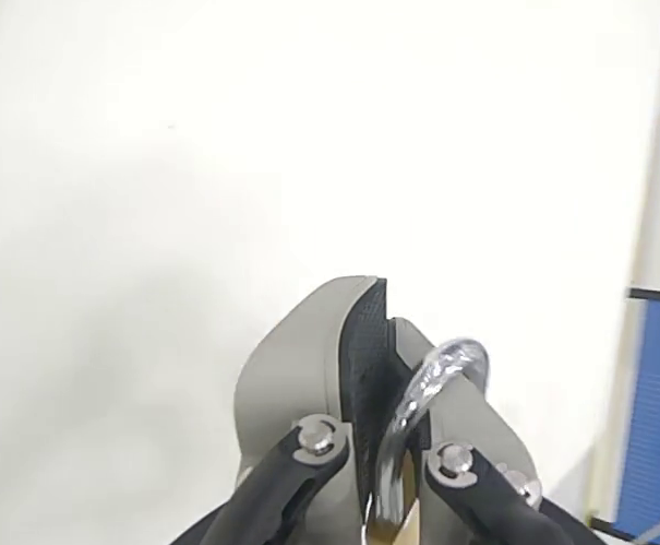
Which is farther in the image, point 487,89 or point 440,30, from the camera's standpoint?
point 487,89

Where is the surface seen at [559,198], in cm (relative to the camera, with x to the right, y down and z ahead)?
(16.3, -5.4, 36.3)

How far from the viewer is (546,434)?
437mm

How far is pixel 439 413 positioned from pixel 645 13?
1.617 feet

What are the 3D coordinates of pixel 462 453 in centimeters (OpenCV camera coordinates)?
(2.2, 3.0, 8.3)

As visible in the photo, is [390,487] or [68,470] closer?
[390,487]

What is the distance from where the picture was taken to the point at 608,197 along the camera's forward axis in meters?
0.446

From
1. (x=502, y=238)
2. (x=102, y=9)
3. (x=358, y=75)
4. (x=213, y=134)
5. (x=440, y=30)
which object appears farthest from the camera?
(x=502, y=238)

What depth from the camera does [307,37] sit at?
18.1 centimetres

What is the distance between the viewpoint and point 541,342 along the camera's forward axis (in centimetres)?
38.6

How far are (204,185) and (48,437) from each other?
3.16 inches

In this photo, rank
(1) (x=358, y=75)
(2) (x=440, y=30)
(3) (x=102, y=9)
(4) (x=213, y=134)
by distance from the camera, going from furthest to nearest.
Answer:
(2) (x=440, y=30)
(1) (x=358, y=75)
(4) (x=213, y=134)
(3) (x=102, y=9)

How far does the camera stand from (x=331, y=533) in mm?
89

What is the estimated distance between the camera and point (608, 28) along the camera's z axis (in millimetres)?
378

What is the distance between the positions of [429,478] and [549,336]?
35.1 cm

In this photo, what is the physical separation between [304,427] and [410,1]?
0.612 ft

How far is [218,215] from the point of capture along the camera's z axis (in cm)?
16.7

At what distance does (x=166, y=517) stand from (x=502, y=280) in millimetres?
230

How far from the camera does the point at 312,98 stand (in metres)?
0.186

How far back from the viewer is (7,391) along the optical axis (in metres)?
0.132

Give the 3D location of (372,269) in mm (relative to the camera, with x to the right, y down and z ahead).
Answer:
(18, -1, 223)

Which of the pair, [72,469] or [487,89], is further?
[487,89]

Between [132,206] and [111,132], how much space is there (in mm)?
19
